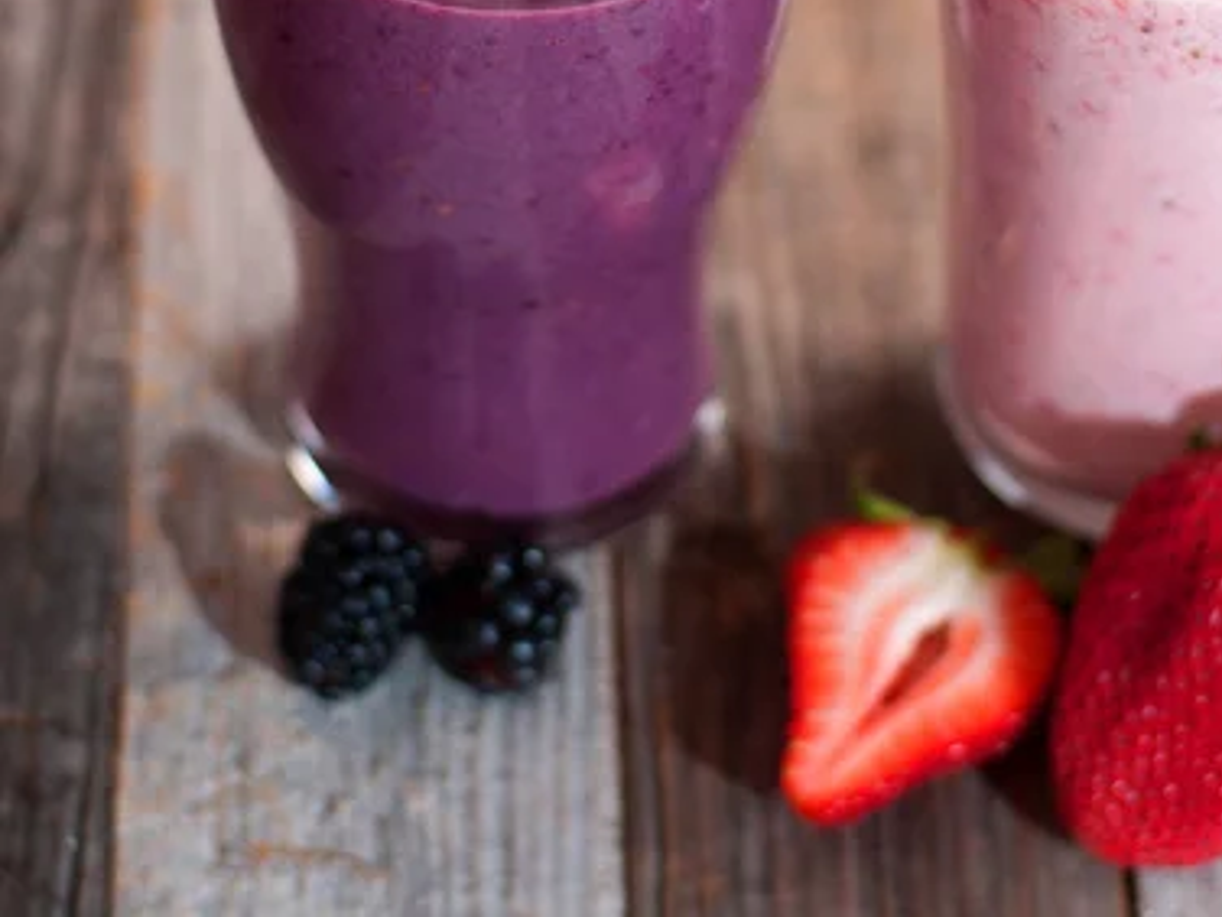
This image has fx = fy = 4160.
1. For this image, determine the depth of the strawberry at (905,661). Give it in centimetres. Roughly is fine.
About 58 centimetres
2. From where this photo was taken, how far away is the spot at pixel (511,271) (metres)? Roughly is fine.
About 0.58 metres
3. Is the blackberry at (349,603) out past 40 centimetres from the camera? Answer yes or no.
Yes
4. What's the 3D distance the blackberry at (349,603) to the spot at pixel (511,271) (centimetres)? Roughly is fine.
About 5 centimetres
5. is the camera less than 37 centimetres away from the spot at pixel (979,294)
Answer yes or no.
No
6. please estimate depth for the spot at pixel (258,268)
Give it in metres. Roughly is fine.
About 0.65 metres
